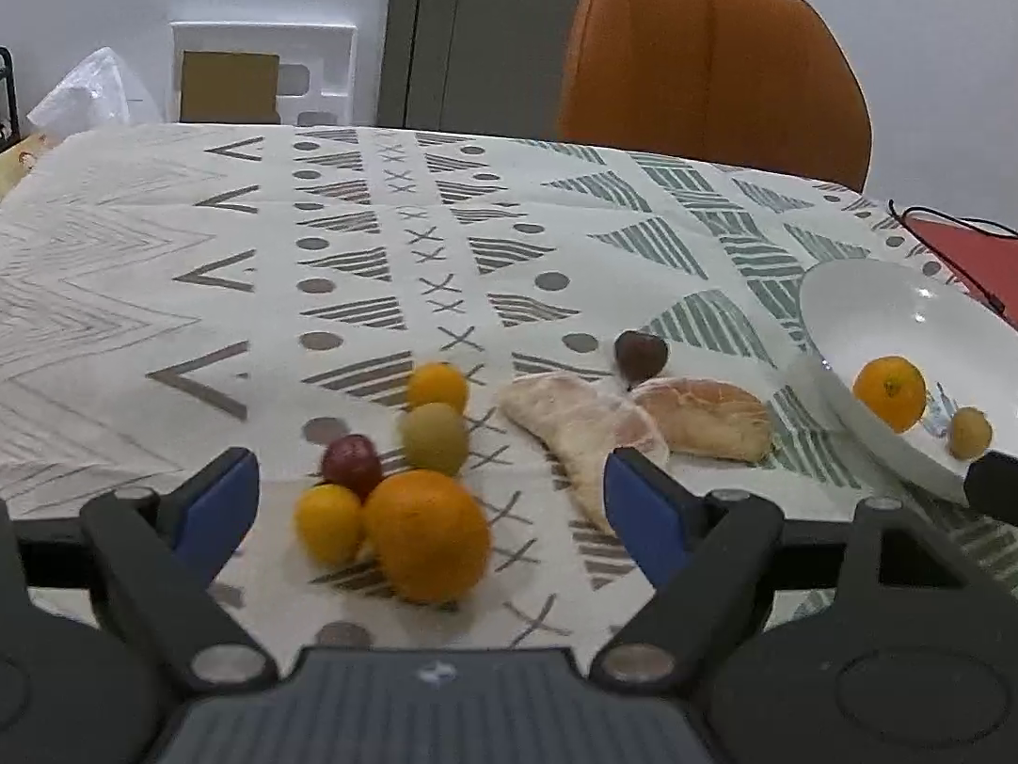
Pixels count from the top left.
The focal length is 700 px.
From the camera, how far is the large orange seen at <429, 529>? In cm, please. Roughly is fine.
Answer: 20 cm
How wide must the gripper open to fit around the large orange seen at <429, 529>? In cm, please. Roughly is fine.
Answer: 3 cm
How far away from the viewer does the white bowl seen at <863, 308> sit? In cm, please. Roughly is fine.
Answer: 37 cm
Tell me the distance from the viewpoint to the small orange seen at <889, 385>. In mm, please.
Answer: 294 mm
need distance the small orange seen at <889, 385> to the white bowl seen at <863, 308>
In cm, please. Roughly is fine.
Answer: 9 cm
